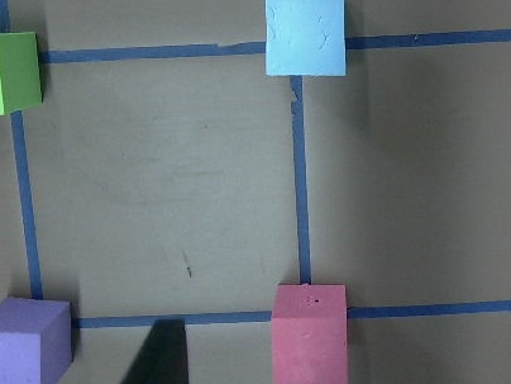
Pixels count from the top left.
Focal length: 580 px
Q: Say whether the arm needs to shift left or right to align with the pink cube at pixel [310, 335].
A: left
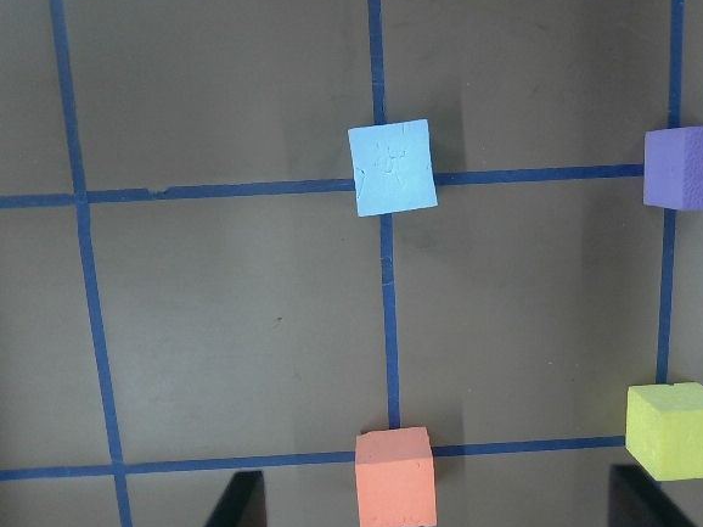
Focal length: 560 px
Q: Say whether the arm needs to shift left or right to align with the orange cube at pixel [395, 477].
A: left
